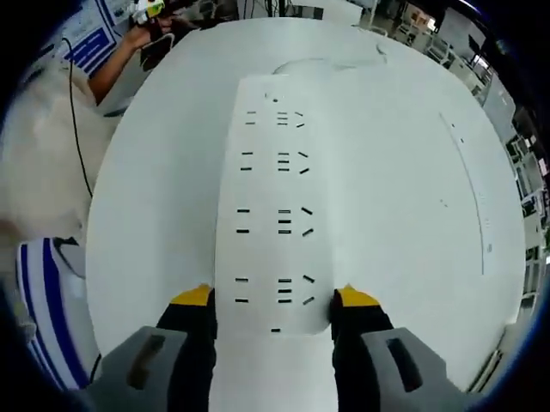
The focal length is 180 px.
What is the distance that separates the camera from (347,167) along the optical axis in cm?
15.9

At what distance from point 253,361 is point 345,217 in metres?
0.149

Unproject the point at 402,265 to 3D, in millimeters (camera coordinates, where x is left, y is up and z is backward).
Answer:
(-119, -53, -132)

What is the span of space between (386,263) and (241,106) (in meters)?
0.189

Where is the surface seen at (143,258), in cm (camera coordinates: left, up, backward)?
(12.5, -4.8, -13.6)

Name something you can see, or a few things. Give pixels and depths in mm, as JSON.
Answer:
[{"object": "white worktop", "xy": [404, 215], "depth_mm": 146}, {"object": "power strip", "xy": [277, 197], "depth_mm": 112}]

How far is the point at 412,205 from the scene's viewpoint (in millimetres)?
148

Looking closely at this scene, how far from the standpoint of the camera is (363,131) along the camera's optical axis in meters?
0.173

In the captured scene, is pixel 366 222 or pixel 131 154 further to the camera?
pixel 131 154

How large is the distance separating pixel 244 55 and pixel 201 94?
0.125 m

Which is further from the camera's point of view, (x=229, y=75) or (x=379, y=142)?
(x=229, y=75)

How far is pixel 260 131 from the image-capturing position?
0.422 ft

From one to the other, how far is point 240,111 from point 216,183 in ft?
0.221

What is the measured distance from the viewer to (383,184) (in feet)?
0.507

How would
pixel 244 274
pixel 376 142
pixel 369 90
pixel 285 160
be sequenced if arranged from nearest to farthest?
pixel 244 274, pixel 285 160, pixel 376 142, pixel 369 90

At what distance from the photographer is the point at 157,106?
19.4cm

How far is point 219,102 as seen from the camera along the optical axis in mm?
187

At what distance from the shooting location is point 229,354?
0.113 m
